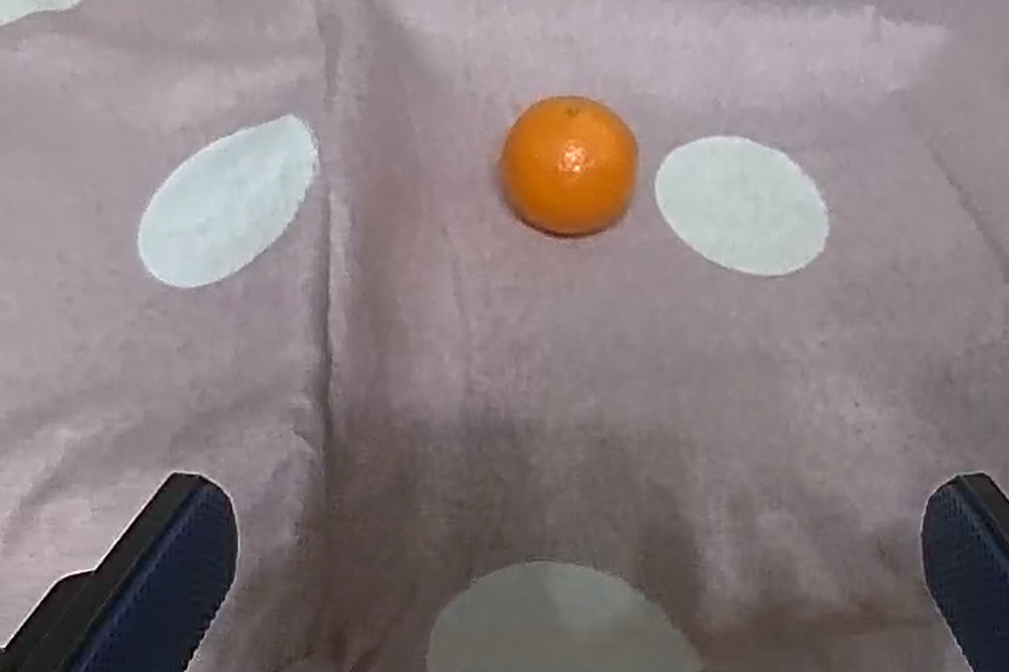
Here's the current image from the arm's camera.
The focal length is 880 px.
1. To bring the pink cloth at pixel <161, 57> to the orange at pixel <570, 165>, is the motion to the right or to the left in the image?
right
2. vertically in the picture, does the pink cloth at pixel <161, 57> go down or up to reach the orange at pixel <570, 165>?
down
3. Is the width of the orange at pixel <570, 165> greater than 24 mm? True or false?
true
